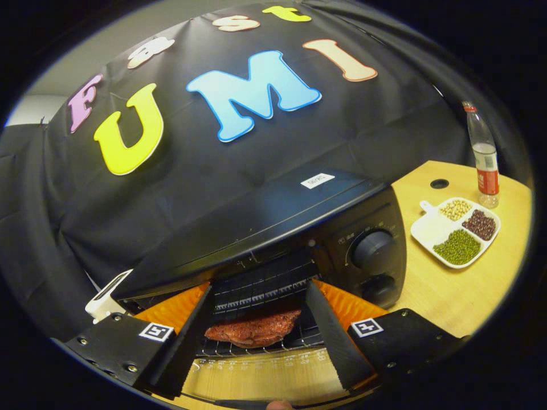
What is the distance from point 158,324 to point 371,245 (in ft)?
0.461

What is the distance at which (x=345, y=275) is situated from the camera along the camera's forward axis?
12.9 centimetres

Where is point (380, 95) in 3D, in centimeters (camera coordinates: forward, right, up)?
(40.3, 35.2, 39.4)

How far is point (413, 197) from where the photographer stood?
1.122 feet

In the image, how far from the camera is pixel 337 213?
113mm

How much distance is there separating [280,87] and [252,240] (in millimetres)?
479

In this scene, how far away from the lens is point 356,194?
11.9 cm

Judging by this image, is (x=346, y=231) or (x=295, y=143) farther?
(x=295, y=143)

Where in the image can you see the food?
[253,330]

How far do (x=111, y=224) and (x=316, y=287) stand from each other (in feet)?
2.272

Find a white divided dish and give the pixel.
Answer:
[432, 230]

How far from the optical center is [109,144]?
1.291 ft

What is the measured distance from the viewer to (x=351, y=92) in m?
0.406

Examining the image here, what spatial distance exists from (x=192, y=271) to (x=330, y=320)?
10.8cm

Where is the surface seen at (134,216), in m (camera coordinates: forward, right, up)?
(0.459, -0.443, -0.038)

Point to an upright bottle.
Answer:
(483, 156)

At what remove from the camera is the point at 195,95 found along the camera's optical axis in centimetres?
39.4

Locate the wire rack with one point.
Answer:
(260,293)

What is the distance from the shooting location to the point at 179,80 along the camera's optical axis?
1.227ft

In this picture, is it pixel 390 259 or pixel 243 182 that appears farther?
pixel 243 182

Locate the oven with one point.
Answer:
(255, 228)
